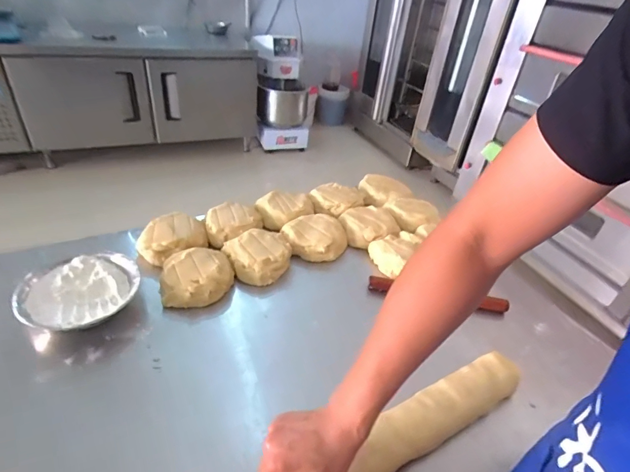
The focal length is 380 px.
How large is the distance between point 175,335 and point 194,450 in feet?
0.699

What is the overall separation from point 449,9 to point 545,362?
2.329 meters

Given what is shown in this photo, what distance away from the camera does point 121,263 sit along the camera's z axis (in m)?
0.741

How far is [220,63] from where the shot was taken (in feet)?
8.487

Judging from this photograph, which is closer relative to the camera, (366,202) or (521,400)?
(521,400)

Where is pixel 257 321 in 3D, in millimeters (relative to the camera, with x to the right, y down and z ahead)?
(-108, 159, 712)

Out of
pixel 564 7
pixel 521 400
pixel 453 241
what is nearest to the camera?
pixel 453 241

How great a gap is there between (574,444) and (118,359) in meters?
0.613

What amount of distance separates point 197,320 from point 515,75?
198.8 centimetres

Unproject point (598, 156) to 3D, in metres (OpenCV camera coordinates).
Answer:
(0.211, -0.059, 0.284)

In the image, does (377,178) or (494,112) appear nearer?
(377,178)

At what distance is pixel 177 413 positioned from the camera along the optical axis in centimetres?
54.6

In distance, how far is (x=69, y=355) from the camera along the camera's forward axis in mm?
625

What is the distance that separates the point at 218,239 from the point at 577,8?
178.7 cm

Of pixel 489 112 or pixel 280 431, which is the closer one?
pixel 280 431

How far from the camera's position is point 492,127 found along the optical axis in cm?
207.7

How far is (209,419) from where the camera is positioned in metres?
0.544

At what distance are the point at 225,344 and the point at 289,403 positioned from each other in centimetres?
15.5

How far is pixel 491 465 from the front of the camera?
0.543m

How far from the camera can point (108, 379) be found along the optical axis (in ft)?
1.909

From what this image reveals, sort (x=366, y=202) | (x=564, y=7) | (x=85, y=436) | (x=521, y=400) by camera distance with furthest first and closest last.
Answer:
(x=564, y=7)
(x=366, y=202)
(x=521, y=400)
(x=85, y=436)

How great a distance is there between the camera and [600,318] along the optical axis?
1.579 metres

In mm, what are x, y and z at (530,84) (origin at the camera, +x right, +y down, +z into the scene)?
(1072, -752, 1904)
